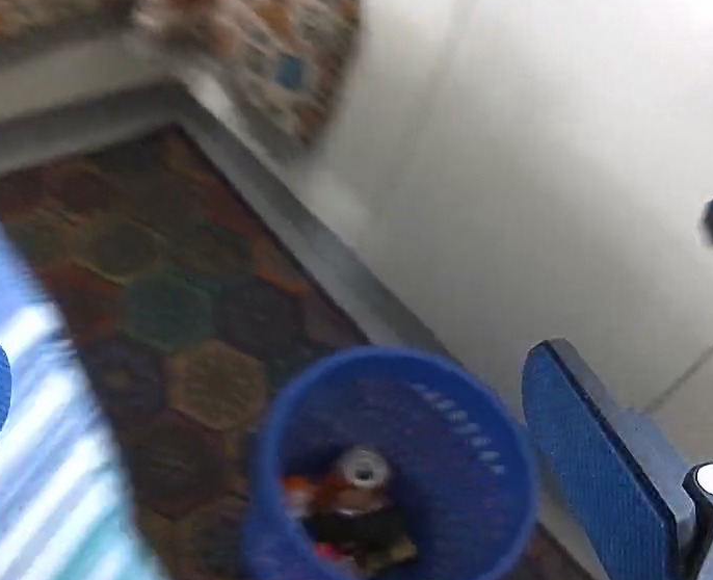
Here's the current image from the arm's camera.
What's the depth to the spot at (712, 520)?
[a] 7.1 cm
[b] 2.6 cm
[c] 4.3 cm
a

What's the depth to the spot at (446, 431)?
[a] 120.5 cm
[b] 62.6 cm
b

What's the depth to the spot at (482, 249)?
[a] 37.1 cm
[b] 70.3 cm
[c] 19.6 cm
b

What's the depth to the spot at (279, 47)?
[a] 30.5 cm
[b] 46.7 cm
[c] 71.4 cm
c

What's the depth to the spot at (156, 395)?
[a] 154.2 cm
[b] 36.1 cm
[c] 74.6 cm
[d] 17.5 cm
c

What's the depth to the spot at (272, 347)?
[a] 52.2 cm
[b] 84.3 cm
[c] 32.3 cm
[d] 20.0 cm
b

